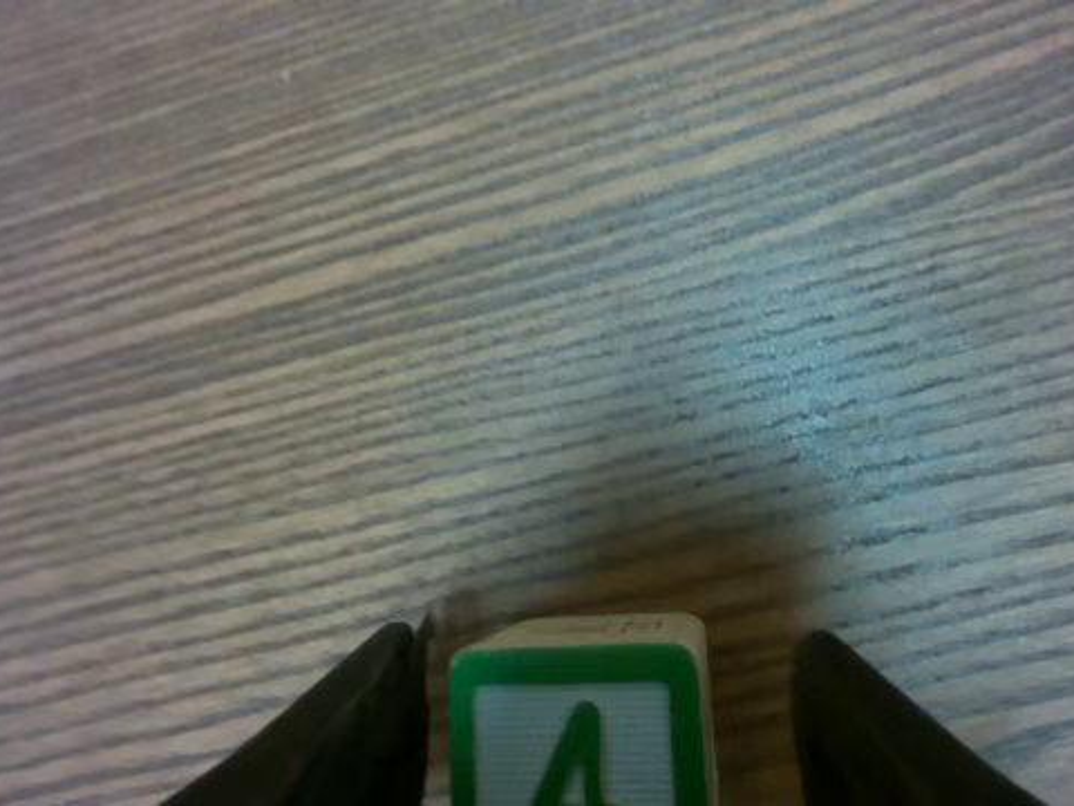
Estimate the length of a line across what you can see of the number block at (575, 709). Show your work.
True size ≈ 3.0 cm
Endpoints: (450, 709), (708, 709)
Size in pixels = 708 - 450 = 258 px
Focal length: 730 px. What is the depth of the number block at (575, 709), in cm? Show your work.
Distance = focal length · true size / size in pixels = 730 · 3.0 / 258 = 8.5 cm
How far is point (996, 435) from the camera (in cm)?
11.1
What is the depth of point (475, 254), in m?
0.127
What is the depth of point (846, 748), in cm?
7.6
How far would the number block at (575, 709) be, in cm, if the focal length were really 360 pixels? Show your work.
Distance = focal length · true size / size in pixels = 360 · 3.0 / 258 = 4.2 cm
